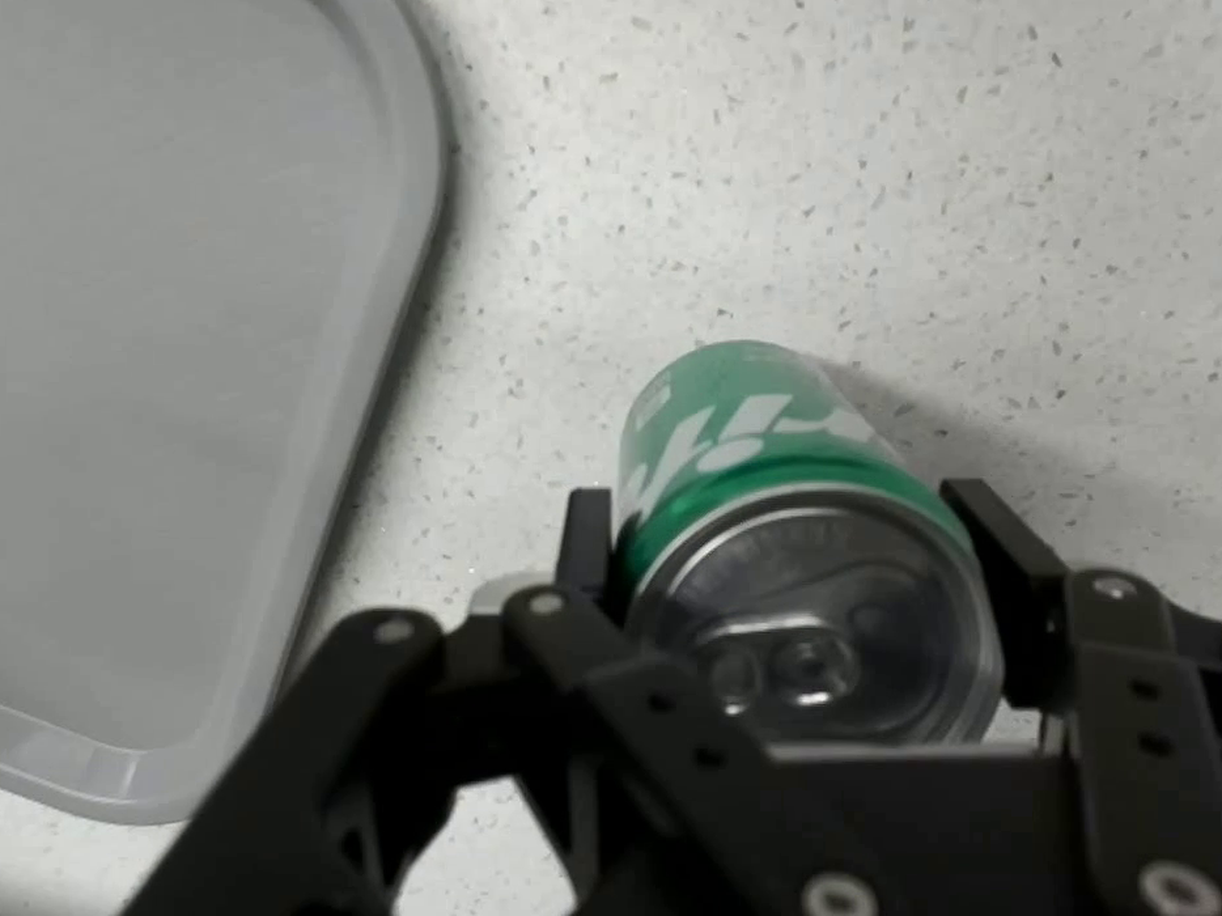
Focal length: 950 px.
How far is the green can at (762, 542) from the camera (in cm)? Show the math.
Physical size ≈ 5.1 cm
Edge pixels: (618, 542), (968, 542)
Size in the image = 968 - 618 = 350 px
Distance from the camera = focal length × physical size / size in the image = 950 × 5.1 / 350 = 13.8 cm
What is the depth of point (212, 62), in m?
0.23
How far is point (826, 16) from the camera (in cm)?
21.4
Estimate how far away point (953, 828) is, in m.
0.08
